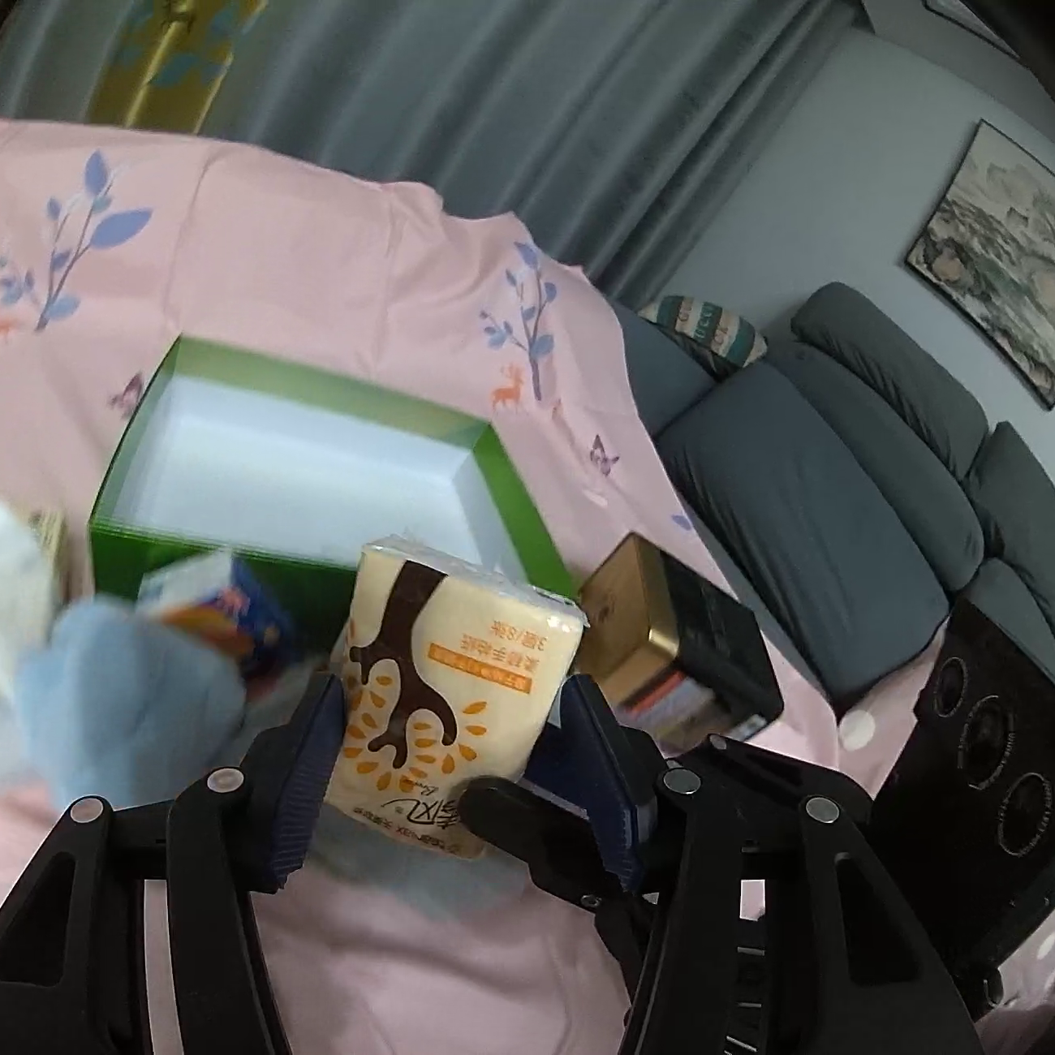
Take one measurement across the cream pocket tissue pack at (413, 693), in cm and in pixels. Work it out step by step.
True size: about 5.1 cm
Edge pixels: (332, 664), (536, 739)
Size in pixels = sqrt((536 - 332)^2 + (739 - 664)^2) = 217 px
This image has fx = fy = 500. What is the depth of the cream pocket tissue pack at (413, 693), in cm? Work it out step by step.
Depth = focal length * true size / size in pixels = 500 * 5.1 / 217 = 11.8 cm
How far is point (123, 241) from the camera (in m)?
0.334
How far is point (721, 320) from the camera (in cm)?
98.8
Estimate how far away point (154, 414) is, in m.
0.278
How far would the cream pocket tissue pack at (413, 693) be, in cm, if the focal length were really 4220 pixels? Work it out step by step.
Depth = focal length * true size / size in pixels = 4220 * 5.1 / 217 = 99.2 cm
